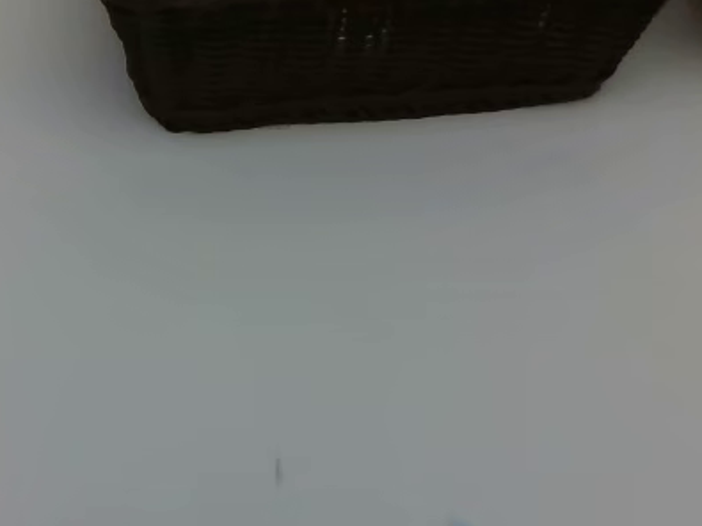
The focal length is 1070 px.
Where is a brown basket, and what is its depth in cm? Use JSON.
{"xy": [375, 38], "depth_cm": 34.8}
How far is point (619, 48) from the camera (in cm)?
37.1
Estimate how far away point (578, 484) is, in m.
0.301
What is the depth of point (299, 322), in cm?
33.4
